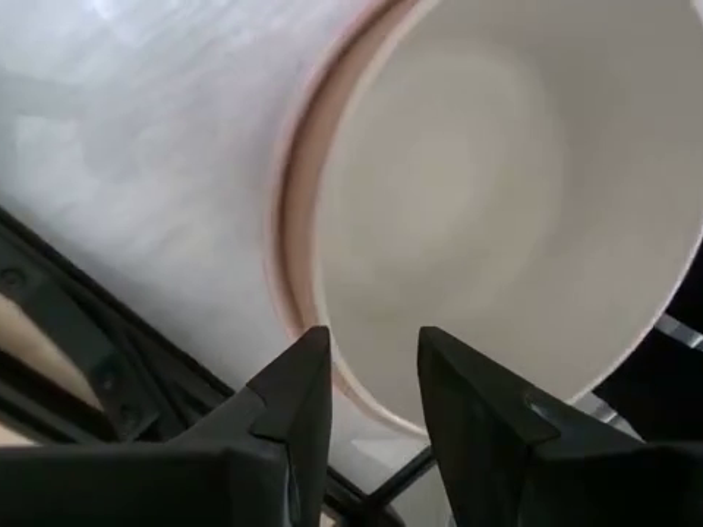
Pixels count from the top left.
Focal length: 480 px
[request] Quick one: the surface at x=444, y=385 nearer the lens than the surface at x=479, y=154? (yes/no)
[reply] Yes
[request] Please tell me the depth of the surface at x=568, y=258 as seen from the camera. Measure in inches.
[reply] 9.4 inches
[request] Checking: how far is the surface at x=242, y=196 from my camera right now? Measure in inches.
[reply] 8.7 inches
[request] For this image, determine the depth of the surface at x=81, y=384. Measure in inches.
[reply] 8.8 inches
